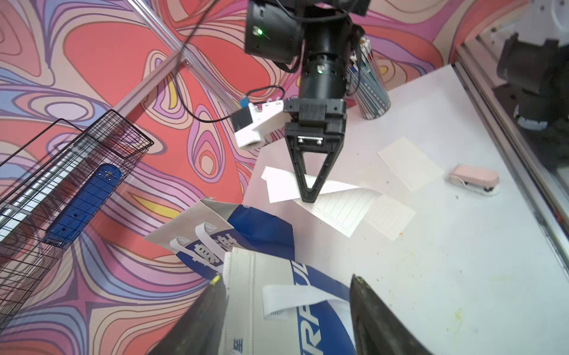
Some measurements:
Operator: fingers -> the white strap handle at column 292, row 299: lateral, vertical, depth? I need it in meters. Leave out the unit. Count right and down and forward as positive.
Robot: (+0.008, +0.128, +0.076)
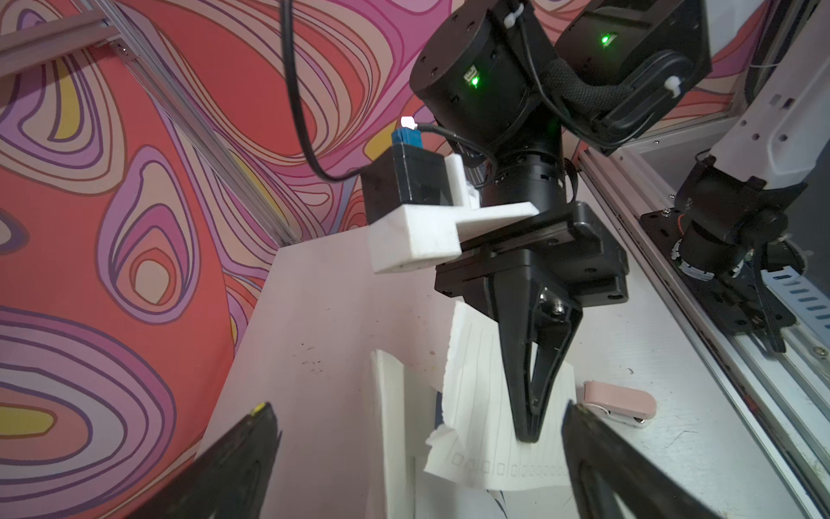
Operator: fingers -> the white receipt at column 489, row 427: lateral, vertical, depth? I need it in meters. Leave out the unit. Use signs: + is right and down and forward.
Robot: (+0.033, +0.038, +0.023)
